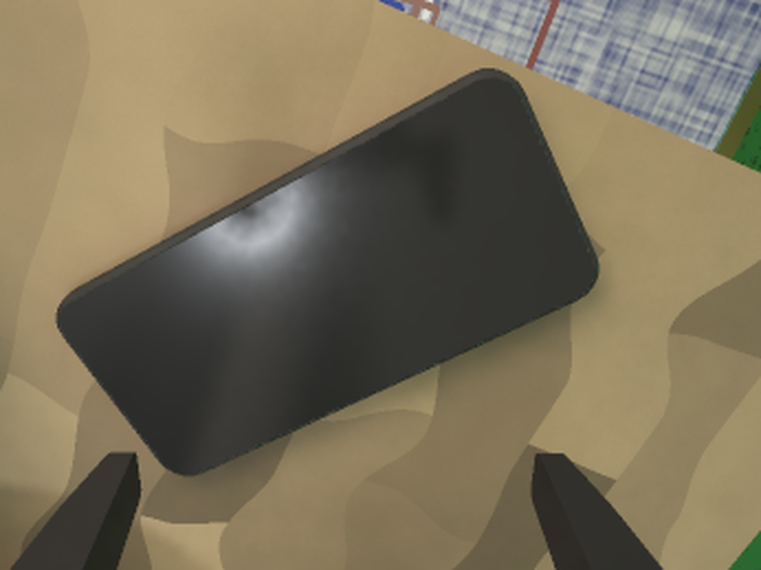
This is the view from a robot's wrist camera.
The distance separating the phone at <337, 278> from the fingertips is 8.8 cm.
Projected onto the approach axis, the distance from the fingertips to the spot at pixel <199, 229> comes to 9.0 cm.
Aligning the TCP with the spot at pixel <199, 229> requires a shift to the left.
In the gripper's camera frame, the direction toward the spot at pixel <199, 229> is up.
